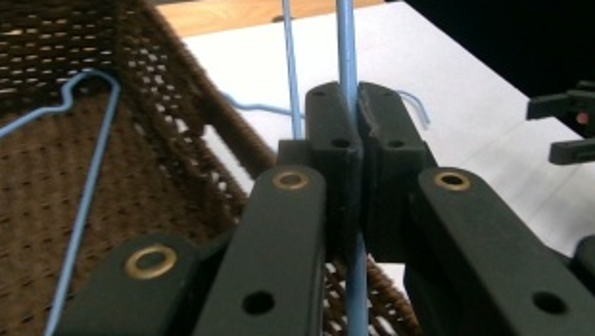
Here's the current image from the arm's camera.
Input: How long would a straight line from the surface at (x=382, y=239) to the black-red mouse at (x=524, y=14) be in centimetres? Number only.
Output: Can't see any black-red mouse
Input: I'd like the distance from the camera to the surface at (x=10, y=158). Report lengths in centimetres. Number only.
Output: 31.9
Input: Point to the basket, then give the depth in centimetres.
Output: (x=152, y=31), 30.5 cm
